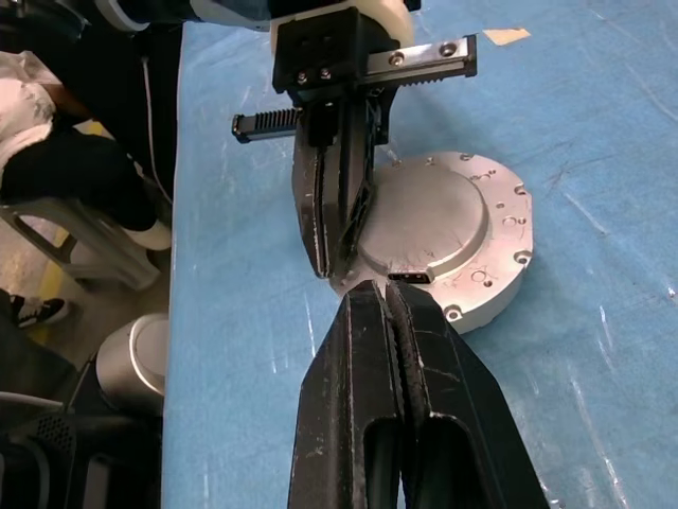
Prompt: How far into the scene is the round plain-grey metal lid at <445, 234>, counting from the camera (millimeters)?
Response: about 165 mm

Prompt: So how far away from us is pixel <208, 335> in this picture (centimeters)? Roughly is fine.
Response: about 24 cm

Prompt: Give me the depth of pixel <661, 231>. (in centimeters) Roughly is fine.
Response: about 19 cm

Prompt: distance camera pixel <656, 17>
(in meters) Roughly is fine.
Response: about 0.27 m

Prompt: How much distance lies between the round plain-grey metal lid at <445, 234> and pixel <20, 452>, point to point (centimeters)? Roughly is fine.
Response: about 27 cm

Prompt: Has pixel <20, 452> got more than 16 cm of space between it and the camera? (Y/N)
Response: Y

